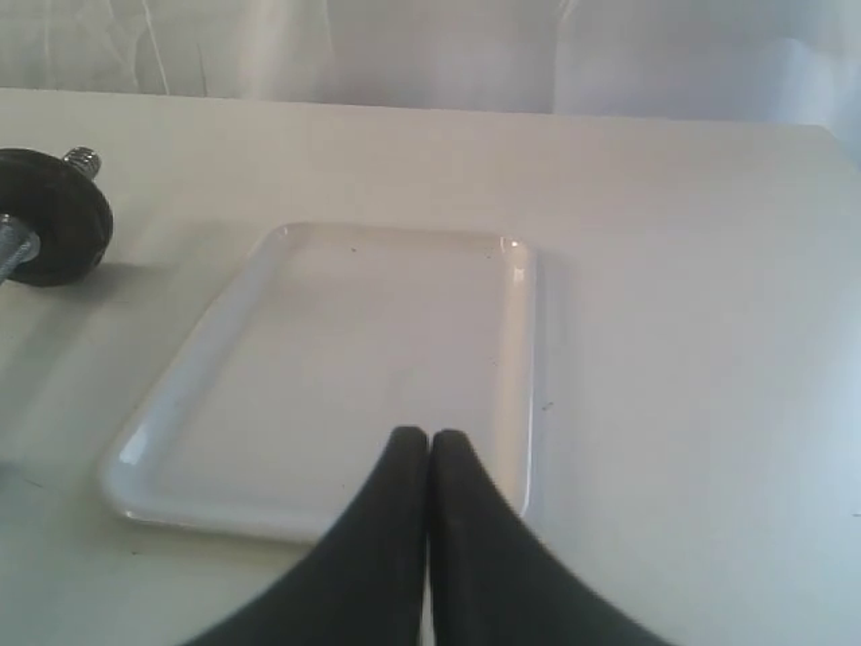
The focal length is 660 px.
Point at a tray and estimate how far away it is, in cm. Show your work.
Pixel: (522, 364)
Endpoints: (165, 372), (532, 397)
Span in pixels = sqrt((532 - 165)**2 + (397 - 372)**2) = 368 px
Physical span ~ 20.6 cm
Depth = focal length * physical span / span in pixels = 660 * 20.6 / 368 = 36.9 cm
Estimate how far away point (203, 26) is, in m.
0.70
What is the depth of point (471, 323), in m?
0.41
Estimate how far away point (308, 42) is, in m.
0.69
